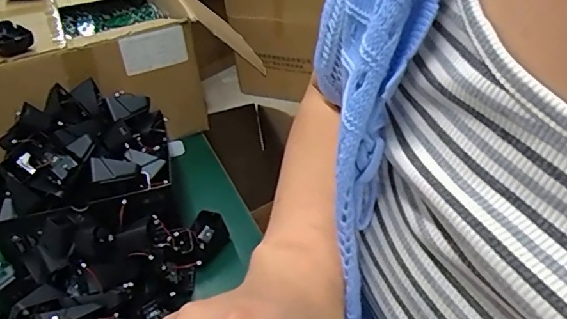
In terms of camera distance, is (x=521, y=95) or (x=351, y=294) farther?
(x=351, y=294)

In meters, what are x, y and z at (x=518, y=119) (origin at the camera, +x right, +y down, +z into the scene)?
(0.076, -0.013, 0.164)

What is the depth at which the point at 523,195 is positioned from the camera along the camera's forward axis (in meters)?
0.166

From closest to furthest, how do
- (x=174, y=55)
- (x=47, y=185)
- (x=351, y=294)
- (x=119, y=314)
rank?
(x=351, y=294) → (x=119, y=314) → (x=47, y=185) → (x=174, y=55)

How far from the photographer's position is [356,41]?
0.784ft

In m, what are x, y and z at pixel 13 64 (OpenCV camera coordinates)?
(-0.385, -0.136, 0.699)

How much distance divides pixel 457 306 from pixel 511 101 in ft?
0.248

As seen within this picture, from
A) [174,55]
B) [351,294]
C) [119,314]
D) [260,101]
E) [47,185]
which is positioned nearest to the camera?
[351,294]

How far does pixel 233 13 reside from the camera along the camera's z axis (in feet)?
7.108

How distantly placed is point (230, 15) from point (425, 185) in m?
2.086

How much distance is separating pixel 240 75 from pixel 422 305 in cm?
254.9

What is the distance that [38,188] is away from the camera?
24.74 inches

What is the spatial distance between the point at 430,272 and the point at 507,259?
0.139ft

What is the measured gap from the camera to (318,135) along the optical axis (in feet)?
1.089

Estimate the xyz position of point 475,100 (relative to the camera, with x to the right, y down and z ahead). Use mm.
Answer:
(67, -21, 176)

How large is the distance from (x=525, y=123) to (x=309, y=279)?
0.359 ft

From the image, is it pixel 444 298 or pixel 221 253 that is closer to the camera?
pixel 444 298

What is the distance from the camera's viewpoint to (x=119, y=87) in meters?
0.776

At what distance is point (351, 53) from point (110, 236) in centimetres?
45.4

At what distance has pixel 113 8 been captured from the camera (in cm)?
104.4

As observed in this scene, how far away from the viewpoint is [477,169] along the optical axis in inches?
7.08

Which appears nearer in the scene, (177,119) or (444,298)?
(444,298)

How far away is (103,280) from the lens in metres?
0.555
